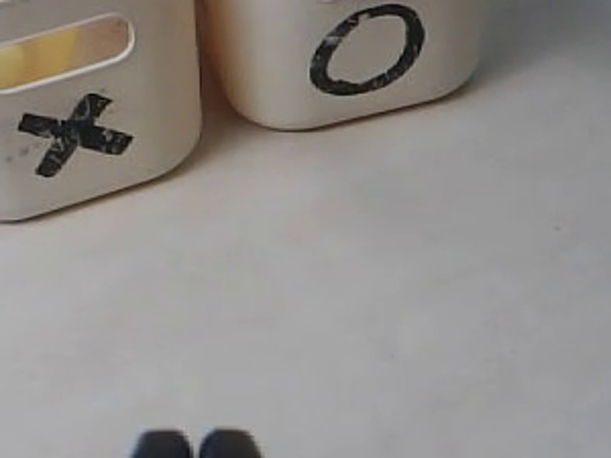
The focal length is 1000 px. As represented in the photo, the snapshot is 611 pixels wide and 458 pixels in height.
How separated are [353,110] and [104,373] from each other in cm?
21.9

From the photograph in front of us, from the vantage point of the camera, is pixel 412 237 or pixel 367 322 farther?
pixel 412 237

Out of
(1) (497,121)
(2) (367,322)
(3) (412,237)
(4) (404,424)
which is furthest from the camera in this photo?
(1) (497,121)

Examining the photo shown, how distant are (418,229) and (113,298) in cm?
16.3

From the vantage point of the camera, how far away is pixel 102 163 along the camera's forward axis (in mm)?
538

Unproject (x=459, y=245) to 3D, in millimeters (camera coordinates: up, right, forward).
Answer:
(-8, 78, 525)

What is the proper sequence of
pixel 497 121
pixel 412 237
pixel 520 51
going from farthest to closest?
pixel 520 51 → pixel 497 121 → pixel 412 237

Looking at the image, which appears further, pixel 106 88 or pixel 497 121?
pixel 497 121

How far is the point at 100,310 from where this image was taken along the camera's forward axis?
50.0 cm

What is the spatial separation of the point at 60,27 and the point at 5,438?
0.635 feet

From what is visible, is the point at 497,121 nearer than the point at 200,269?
No

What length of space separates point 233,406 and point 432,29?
0.241m

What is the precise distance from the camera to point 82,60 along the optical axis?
0.566 m

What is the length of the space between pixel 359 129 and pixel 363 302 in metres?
0.136

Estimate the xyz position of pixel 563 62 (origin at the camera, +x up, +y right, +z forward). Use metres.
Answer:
(0.101, 0.154, 0.634)

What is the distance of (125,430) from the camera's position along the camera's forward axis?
0.448 meters

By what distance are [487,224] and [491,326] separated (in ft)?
0.227

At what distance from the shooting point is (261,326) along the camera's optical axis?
0.490 m

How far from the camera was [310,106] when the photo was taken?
1.895ft

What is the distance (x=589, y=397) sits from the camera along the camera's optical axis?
45.6 cm

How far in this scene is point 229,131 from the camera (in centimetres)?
60.1

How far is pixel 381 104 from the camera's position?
0.593 metres

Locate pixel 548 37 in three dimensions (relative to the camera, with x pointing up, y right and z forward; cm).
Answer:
(12.0, 15.0, 65.4)
